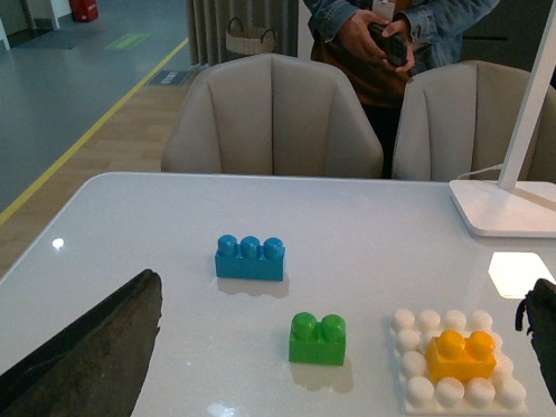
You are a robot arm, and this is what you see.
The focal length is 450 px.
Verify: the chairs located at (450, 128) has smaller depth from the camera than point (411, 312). nope
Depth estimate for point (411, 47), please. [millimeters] I'd estimate 975 millimeters.
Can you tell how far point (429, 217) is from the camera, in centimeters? Point (429, 217) sits about 78.9 centimeters away.
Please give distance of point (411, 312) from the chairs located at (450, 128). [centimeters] I'd say 57.4 centimeters.
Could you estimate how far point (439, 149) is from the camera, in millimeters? Its depth is about 980 millimeters.
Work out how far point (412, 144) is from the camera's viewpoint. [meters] It's about 0.941 meters away.
